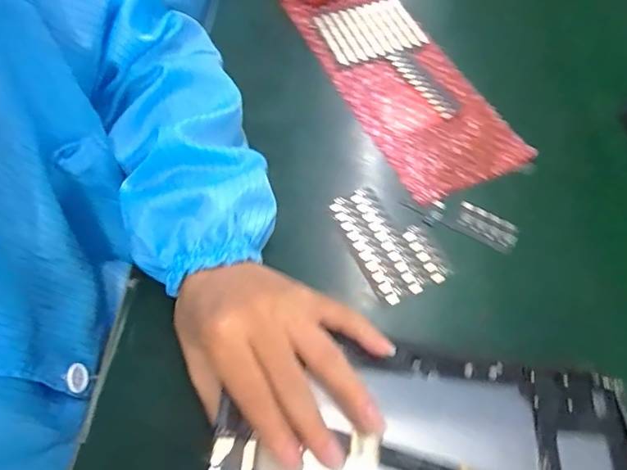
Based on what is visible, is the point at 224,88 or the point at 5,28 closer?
the point at 5,28

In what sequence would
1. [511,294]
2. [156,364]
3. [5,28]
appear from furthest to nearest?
[156,364] → [511,294] → [5,28]

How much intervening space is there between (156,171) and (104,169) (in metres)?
0.038

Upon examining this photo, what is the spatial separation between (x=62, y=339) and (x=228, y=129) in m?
0.186

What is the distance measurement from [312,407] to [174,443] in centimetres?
35.8

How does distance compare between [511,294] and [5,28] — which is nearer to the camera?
[5,28]

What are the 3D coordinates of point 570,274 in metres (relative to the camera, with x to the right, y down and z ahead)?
(0.196, 0.030, 0.359)

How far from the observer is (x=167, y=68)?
1.081 feet

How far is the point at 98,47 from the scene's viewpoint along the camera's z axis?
0.975 ft

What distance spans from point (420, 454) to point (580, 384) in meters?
0.113

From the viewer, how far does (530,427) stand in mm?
272

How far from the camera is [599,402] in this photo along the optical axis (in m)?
0.283

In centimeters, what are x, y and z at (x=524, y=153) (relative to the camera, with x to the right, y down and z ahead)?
(18.2, -7.0, 40.6)

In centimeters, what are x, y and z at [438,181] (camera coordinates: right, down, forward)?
(10.6, -4.5, 39.9)

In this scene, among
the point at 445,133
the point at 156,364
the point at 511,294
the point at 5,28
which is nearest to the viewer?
the point at 5,28

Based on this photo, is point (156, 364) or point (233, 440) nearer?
point (233, 440)

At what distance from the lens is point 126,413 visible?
0.546 m

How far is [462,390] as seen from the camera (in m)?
0.278

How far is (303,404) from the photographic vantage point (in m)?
0.250

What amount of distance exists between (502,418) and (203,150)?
0.810 feet

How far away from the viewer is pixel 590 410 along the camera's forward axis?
0.282 metres

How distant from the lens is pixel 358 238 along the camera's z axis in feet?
1.226

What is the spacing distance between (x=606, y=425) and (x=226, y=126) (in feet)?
1.024
